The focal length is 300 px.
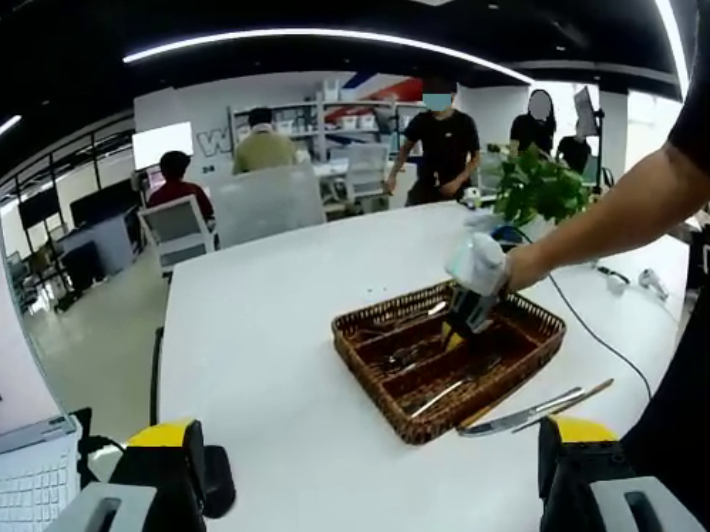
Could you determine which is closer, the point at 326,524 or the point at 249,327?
the point at 326,524

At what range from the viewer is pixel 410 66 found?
185.07 inches

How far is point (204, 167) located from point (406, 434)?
17.412 ft

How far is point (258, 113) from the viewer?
2.090 m

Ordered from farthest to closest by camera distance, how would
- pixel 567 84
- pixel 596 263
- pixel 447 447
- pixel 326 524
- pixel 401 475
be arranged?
pixel 567 84 > pixel 596 263 > pixel 447 447 > pixel 401 475 > pixel 326 524

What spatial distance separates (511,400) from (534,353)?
79 millimetres

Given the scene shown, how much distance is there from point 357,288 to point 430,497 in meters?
0.494

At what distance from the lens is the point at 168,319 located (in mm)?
621

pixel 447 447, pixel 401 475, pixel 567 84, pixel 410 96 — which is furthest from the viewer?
pixel 410 96

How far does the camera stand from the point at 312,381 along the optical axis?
0.431m

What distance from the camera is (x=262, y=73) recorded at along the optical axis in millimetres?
4241

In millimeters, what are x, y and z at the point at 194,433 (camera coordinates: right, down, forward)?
(-61, 61, 87)

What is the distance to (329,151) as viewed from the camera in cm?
502.0

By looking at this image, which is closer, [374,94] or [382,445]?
[382,445]

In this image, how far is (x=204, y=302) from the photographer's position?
686 millimetres

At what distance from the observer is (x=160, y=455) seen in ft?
0.221

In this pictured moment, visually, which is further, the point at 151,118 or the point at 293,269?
the point at 151,118

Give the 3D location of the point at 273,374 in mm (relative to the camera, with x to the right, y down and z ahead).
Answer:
(-132, 173, 449)

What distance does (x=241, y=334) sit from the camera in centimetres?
55.4

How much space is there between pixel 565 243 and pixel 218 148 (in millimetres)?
5293

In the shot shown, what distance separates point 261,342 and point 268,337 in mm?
17

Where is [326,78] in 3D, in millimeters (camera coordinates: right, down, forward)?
(-507, -3315, 4542)

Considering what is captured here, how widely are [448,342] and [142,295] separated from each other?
3.203 m
